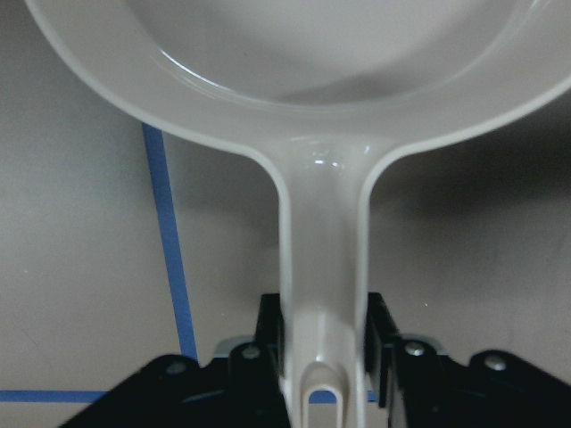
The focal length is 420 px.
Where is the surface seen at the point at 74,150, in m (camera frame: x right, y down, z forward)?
(-0.113, -0.032, 0.216)

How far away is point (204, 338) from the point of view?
246 mm

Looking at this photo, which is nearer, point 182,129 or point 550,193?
point 182,129

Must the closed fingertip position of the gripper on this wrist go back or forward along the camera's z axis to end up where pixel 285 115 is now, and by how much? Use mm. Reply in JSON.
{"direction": "forward", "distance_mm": 25}

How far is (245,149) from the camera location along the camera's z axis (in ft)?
0.475

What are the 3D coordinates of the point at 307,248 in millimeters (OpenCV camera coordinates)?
(5, 13, 152)

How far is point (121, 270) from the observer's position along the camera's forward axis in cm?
23.6

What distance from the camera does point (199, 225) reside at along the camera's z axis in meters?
0.225

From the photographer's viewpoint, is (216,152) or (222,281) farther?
(222,281)

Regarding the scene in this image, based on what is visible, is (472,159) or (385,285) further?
(385,285)

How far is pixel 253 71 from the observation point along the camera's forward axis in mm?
188

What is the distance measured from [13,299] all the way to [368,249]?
0.209 meters

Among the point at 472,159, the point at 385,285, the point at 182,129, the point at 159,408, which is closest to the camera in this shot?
the point at 159,408

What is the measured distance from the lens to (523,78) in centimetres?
15.3

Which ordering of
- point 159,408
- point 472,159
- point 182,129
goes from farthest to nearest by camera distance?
point 472,159 → point 182,129 → point 159,408

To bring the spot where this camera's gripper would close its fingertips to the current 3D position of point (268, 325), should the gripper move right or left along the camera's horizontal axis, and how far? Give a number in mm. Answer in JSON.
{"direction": "left", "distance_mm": 19}

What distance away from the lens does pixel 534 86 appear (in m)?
0.143

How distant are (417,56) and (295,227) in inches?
3.86

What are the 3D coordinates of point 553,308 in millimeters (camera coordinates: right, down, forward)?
(143, 53, 229)

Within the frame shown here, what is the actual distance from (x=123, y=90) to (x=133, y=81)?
1.2 cm

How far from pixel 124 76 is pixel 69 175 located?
0.291 ft

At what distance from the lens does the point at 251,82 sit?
0.189 meters

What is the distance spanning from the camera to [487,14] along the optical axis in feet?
0.580

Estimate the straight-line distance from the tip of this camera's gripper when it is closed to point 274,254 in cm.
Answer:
7.4

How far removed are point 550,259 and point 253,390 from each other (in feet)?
0.650

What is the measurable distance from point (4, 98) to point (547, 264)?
0.961 ft

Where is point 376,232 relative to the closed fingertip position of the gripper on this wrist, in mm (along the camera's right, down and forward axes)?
(33, -28, 61)
